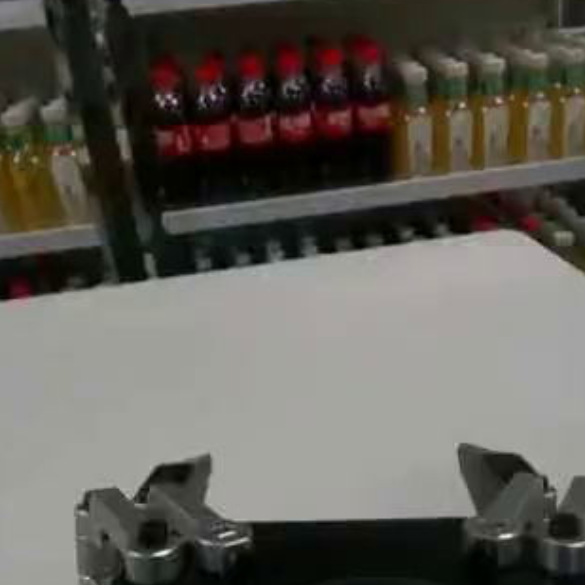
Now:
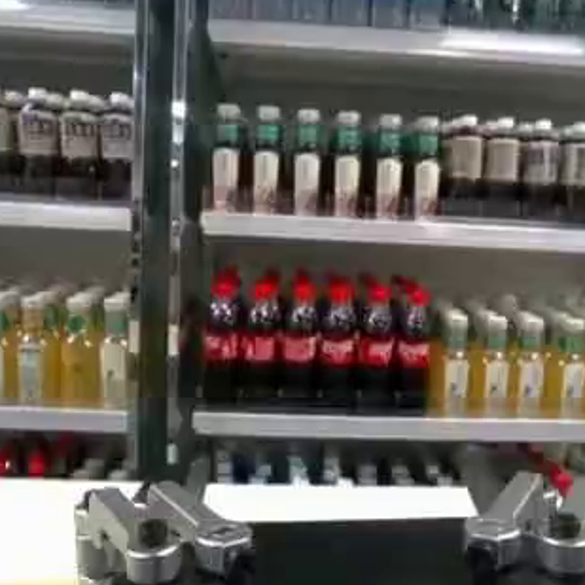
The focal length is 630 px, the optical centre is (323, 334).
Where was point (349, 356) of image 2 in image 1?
[308, 131]
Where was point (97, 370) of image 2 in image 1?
[52, 186]
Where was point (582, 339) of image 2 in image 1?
[545, 75]
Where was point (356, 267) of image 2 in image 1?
[303, 32]
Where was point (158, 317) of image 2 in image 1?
[101, 120]
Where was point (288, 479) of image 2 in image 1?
[267, 260]
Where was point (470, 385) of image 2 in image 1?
[434, 141]
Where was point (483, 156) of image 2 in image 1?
out of view
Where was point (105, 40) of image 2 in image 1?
out of view
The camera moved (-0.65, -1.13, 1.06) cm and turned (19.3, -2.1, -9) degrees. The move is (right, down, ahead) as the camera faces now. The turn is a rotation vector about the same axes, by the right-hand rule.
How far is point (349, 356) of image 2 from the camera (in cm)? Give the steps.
Match in image 1: (308, 131)
Lens distortion: small
With the camera's turn undone = (308, 131) rotated by (-19.3, 2.1, 9) degrees = (346, 351)
Shift in y = 351 − 356 = -5 px, too small to triangulate
Depth ≈ 115.0 cm
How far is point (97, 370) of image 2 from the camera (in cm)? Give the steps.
Match in image 1: (52, 186)
Lens distortion: small
With the camera's turn undone = (52, 186) rotated by (-19.3, 2.1, 9) degrees = (96, 364)
Shift in y = 364 − 370 = -6 px, too small to triangulate
Depth ≈ 113.2 cm
